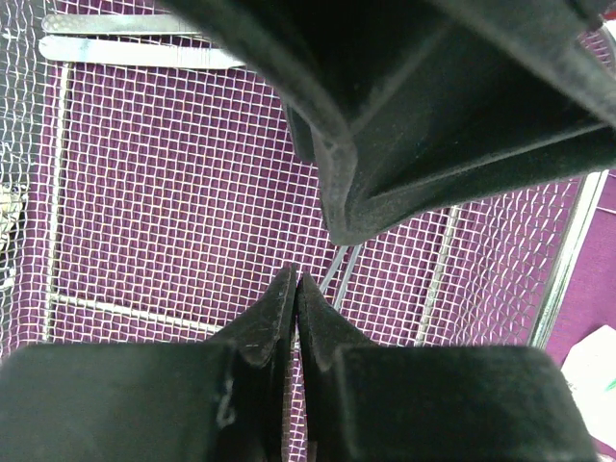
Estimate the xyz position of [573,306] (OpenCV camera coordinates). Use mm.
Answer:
(150, 40, 205)

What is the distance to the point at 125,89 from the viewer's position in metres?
0.189

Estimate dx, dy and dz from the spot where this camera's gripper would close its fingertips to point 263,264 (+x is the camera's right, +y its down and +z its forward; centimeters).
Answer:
(-1.9, -0.2, 5.5)

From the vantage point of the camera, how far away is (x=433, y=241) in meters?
0.200

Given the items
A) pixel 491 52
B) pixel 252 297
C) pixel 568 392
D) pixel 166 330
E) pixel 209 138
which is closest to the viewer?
pixel 568 392

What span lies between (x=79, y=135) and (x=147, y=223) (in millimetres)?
58

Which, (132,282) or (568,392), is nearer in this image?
(568,392)

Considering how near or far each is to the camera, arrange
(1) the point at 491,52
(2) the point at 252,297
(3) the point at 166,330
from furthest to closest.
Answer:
1. (3) the point at 166,330
2. (2) the point at 252,297
3. (1) the point at 491,52

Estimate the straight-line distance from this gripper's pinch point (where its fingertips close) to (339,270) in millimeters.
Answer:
59

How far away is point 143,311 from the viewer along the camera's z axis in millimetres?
212

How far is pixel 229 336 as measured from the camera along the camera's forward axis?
0.086 meters

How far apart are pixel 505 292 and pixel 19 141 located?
0.875ft

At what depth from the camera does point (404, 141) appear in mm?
73

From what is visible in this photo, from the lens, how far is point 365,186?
0.084 m

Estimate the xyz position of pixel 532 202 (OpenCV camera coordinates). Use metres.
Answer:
(0.120, -0.016, 0.194)

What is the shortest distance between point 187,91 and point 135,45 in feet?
0.107

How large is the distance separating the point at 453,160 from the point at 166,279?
0.575 feet

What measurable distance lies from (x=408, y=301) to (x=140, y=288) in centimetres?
15.0

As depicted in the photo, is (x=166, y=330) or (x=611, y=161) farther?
(x=166, y=330)

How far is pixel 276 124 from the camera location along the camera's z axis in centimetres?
19.2

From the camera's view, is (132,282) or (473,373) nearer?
(473,373)

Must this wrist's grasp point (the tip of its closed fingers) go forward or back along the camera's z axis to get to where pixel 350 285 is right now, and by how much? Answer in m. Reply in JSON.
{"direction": "forward", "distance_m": 0.059}

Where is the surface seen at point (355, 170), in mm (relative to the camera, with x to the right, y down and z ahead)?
(11, -12, 73)

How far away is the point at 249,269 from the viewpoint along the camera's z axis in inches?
8.10

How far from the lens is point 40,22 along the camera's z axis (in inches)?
7.22

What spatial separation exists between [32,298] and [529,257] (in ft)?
0.904

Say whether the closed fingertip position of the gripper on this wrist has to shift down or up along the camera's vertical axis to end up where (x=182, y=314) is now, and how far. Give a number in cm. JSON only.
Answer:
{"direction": "down", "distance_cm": 2.6}
